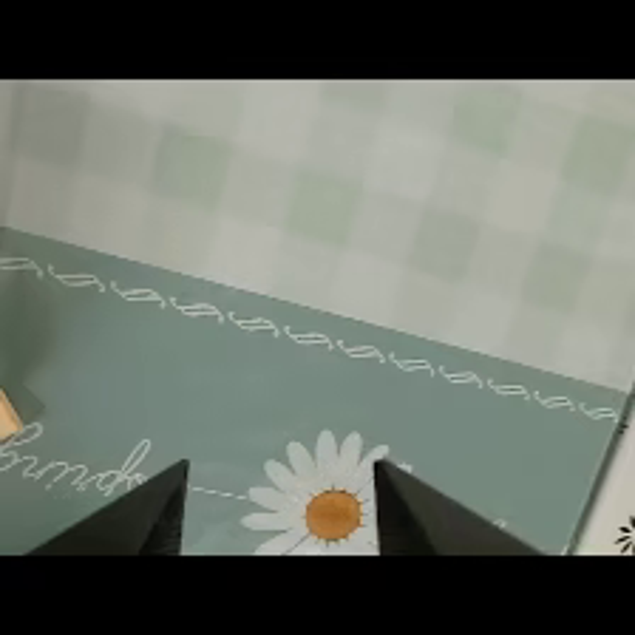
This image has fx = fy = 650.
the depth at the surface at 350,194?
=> Approximately 39.2 cm.
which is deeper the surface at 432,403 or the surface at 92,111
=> The more distant is the surface at 432,403.
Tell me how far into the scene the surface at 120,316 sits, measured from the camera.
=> The surface at 120,316 sits about 38.9 cm away.
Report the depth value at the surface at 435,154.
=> 39.5 cm from the camera.
